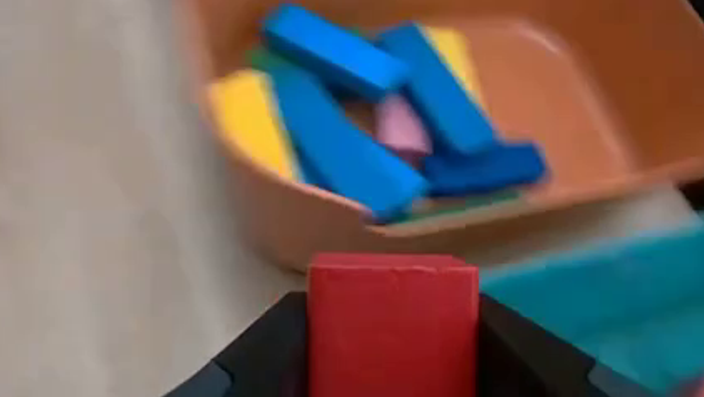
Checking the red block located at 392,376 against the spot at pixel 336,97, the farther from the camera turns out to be the spot at pixel 336,97.
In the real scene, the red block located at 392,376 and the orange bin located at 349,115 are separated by twenty-three centimetres, point to point.
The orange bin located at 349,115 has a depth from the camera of thirty-one centimetres.
